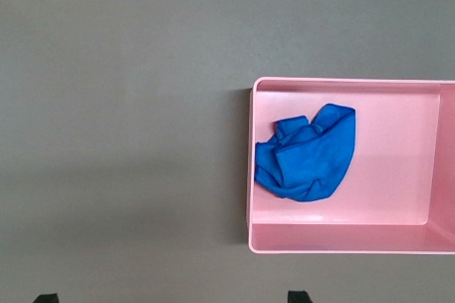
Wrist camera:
Swinging the camera right or left would put the cloth at column 308, row 151 farther from the centre of view. Which is it?
(A) left (B) right
Answer: A
With pixel x increasing to the right, is the cloth at column 308, row 151's x-coordinate minus the image centre's x negative or positive?
(A) negative (B) positive
Answer: B
